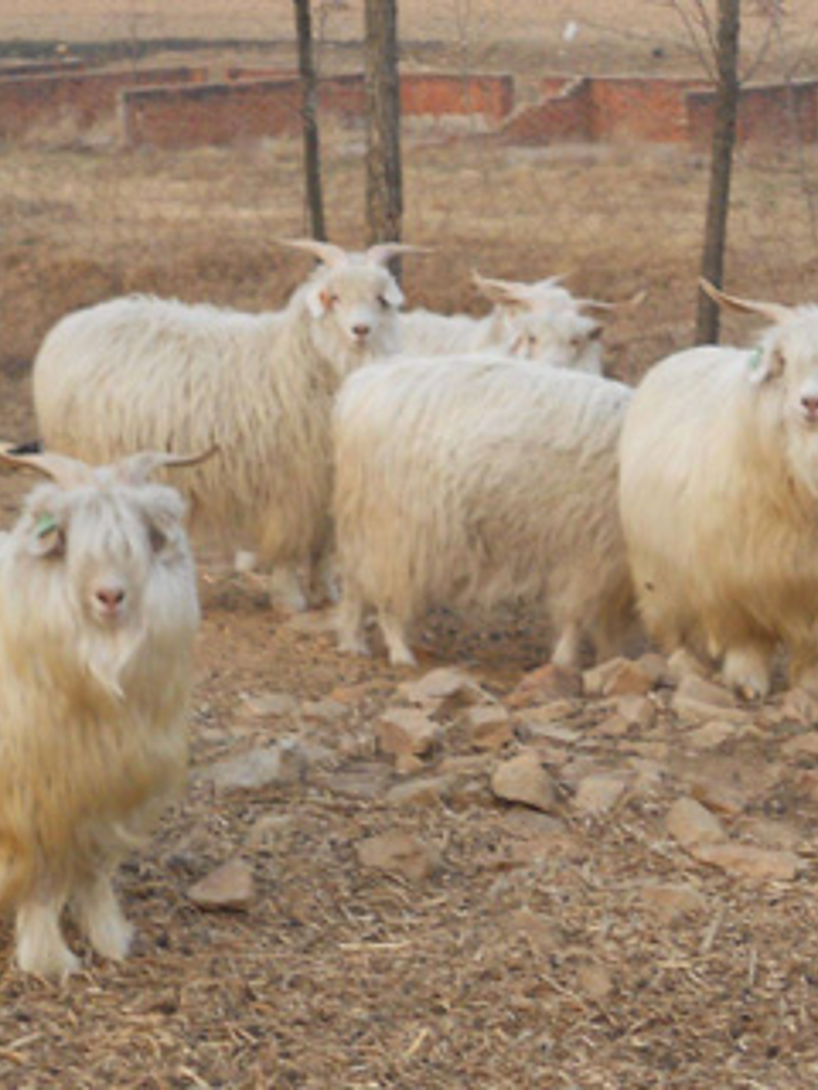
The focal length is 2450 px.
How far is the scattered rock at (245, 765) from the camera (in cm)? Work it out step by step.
Opposite edges: (204, 783), (299, 757)
Real span ≈ 31.4 cm
Span in pixels = √((299 − 204)² + (783 − 757)²) = 98 px
Depth = focal length × real span / span in pixels = 2450 × 31.4 / 98 = 785.0 cm
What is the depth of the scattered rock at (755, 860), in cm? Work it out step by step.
Opposite edges: (690, 852), (803, 870)
Real span ≈ 33.1 cm
Span in pixels = √((803 − 690)² + (870 − 852)²) = 114 px
Depth = focal length × real span / span in pixels = 2450 × 33.1 / 114 = 711.4 cm
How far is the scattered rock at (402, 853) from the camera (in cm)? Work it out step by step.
Opposite edges: (354, 847), (437, 863)
Real span ≈ 24.4 cm
Span in pixels = √((437 − 354)² + (863 − 847)²) = 85 px
Depth = focal length × real span / span in pixels = 2450 × 24.4 / 85 = 703.3 cm
